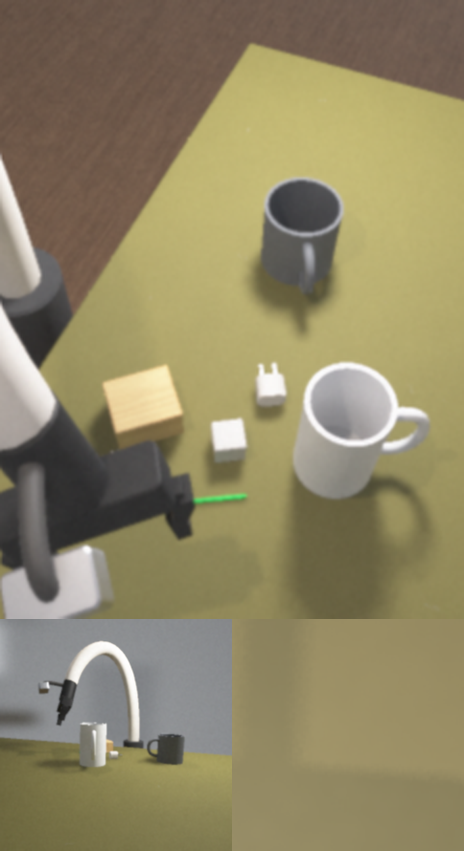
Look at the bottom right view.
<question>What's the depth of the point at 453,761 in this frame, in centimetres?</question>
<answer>20.4 cm</answer>
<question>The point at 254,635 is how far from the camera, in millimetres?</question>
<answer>206 mm</answer>
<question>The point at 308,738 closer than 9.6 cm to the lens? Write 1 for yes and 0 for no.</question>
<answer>0</answer>
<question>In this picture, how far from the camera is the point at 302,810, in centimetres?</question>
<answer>20.8 cm</answer>
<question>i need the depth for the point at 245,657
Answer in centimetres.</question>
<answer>20.6 cm</answer>
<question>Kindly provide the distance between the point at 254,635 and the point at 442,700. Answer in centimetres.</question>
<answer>5.9 cm</answer>
